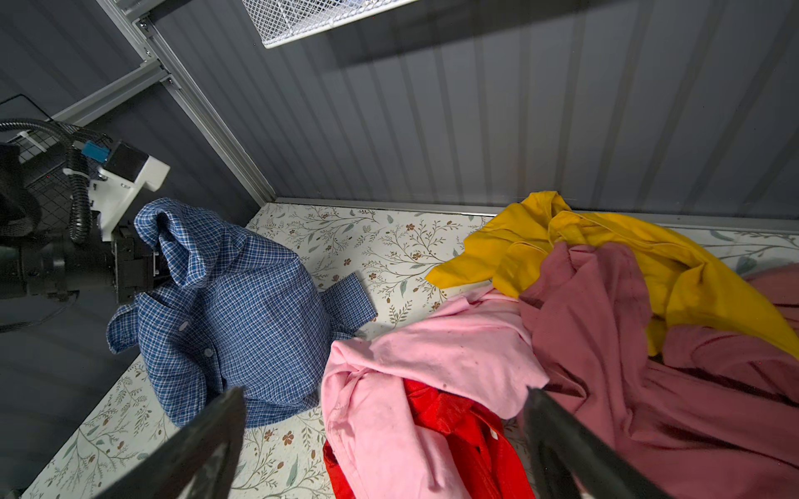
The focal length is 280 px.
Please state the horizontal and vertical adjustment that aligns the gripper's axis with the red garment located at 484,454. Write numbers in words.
Ten centimetres right; twenty-one centimetres down
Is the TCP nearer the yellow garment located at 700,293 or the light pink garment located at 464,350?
The light pink garment
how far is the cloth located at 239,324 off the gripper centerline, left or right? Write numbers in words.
Eighteen centimetres left
